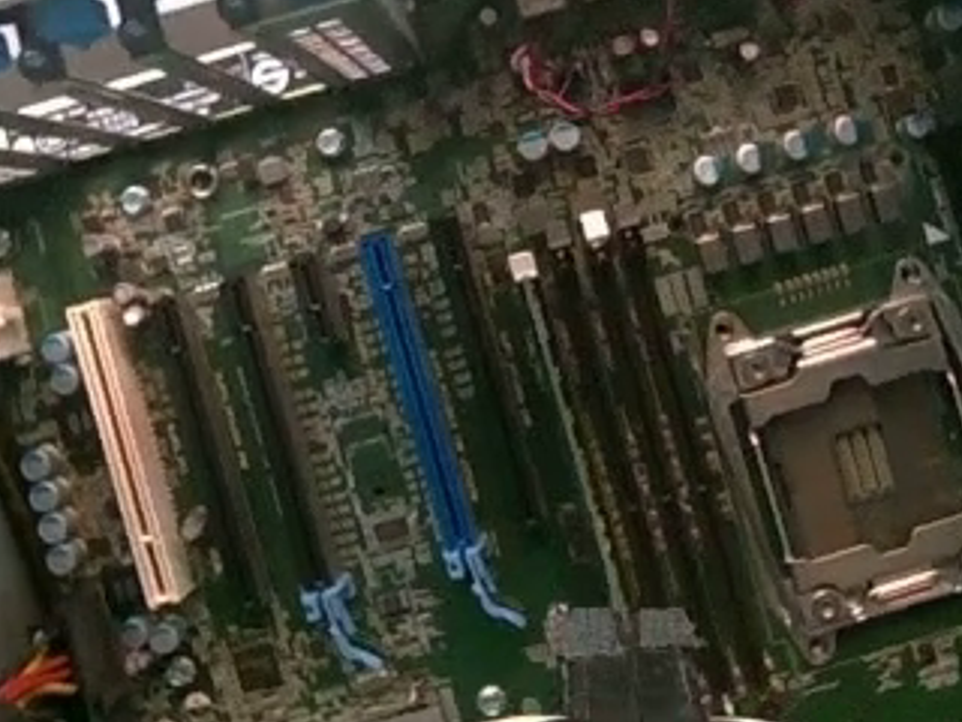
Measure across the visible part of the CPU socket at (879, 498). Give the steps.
True size ≈ 8.3 cm
Opposite edges: (823, 322), (913, 602)
Size in the image = √((913 − 823)² + (602 − 322)²) = 294 px
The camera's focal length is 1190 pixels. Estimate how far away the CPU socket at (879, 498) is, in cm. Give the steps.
Depth = focal length × true size ÷ size in the image = 1190 × 8.3 ÷ 294 = 33.6 cm
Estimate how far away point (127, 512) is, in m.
0.32
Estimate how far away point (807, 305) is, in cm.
34.1
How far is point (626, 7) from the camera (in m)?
0.34
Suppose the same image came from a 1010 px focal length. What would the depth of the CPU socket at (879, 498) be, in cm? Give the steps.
Depth = focal length × true size ÷ size in the image = 1010 × 8.3 ÷ 294 = 28.5 cm
